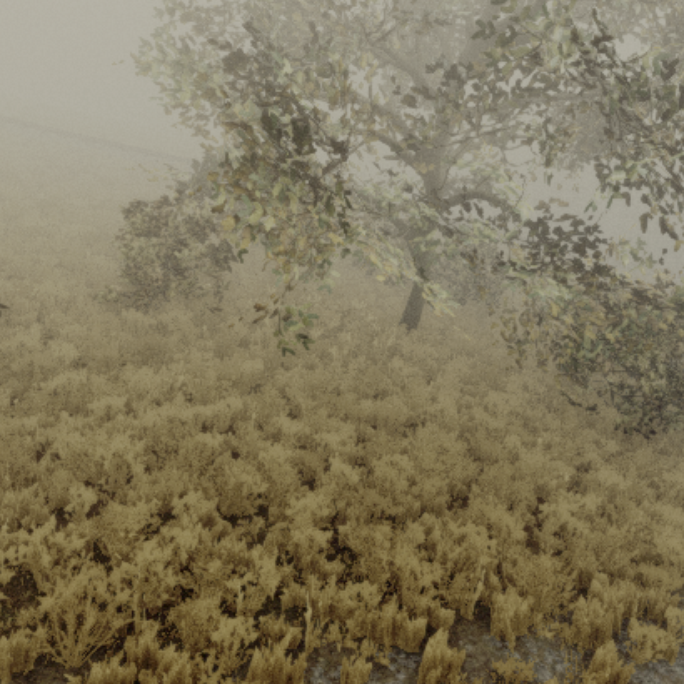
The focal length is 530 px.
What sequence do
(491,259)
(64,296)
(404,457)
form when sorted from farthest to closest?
1. (491,259)
2. (64,296)
3. (404,457)

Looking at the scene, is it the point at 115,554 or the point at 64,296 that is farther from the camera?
the point at 64,296

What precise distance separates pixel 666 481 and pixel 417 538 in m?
5.72

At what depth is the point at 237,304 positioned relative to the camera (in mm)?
13134

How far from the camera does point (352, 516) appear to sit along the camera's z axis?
7.06 metres

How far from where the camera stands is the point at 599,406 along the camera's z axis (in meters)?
11.3

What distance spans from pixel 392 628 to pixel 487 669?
1034 millimetres

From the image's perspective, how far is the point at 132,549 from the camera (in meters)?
6.26

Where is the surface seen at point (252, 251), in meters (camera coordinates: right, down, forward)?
(-2.96, -3.18, 18.88)

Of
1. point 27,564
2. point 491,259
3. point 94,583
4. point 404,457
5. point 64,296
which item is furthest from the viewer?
point 491,259

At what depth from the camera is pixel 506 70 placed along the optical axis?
22.0 feet

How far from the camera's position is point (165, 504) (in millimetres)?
6988

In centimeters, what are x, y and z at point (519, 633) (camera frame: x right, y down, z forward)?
(201, 322, 597)

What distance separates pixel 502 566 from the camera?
6672 millimetres

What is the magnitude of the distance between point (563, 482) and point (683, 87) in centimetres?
619

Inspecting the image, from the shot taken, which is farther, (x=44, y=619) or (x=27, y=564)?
(x=27, y=564)

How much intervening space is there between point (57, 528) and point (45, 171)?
22.1 m

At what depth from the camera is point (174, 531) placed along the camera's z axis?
614 centimetres

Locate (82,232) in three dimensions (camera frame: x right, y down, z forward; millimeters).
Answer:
(-6757, -2966, 15177)

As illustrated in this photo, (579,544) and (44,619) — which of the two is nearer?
(44,619)

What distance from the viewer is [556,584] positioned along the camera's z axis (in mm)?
6313

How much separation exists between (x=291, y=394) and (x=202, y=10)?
911 centimetres
